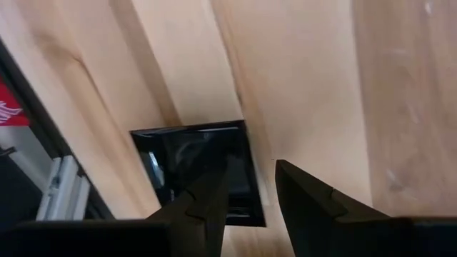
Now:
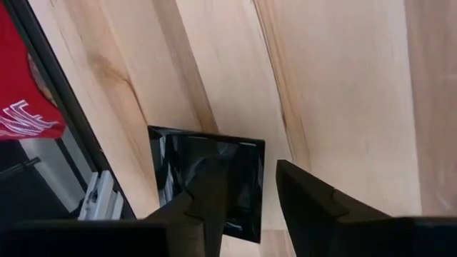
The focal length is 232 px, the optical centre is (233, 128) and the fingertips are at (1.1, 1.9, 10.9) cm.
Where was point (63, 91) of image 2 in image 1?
[11, 71]
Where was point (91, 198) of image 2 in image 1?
[54, 184]
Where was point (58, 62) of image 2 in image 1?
[2, 40]
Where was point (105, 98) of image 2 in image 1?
[56, 77]
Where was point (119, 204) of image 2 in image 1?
[85, 188]
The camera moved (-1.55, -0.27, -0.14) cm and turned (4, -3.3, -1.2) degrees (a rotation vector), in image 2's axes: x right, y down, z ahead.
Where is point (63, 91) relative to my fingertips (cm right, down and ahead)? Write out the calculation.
Match in image 1: (11, 71)
Lens distortion: small
Corrected for the turn = (11, 71) rotated by (-4, 3.3, 1.2) degrees = (39, 86)
Parallax in x = 39 - 63 = -24 px
Pixels from centre = 39 - 233 = -194 px
Depth = (focal length * move right - pixels from centre * move ahead) / parallax = (232 * (-1.55) - (-194) * (-0.14)) / (-24) = (-359.6 - 27.16) / (-24) = -386.76 / (-24) = 16.1 cm
Right of the camera = (x - centre x) * depth / focal length = (63 - 233) * 16.1 / 232 = -11.8 cm
Down from the camera = (y - centre y) * depth / focal length = (91 - 128) * 16.1 / 232 = -2.6 cm
Offset = (right, down, depth) - fingertips = (-11.8, -2.6, 16.1) - (1.1, 1.9, 10.9) = (-12.9, -4.5, 5.2) cm
Would closing now pinch that exact spot? no
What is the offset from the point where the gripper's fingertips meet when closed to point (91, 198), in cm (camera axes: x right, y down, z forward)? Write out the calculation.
Match in image 1: (54, 184)
Lens distortion: small
Corrected for the turn = (54, 184) rotated by (-4, 3.3, 1.2) degrees = (70, 195)
Parallax in x = 70 - 91 = -21 px
Pixels from centre = 70 - 233 = -163 px
Depth = (focal length * move right - pixels from centre * move ahead) / parallax = (232 * (-1.55) - (-163) * (-0.14)) / (-21) = (-359.6 - 22.82) / (-21) = -382.42 / (-21) = 18.2 cm
Right of the camera: about -11.3 cm
Down from the camera: about 5.6 cm
Offset = (right, down, depth) - fingertips = (-11.3, 5.6, 18.2) - (1.1, 1.9, 10.9) = (-12.4, 3.7, 7.3) cm
Would closing now pinch that exact spot? no
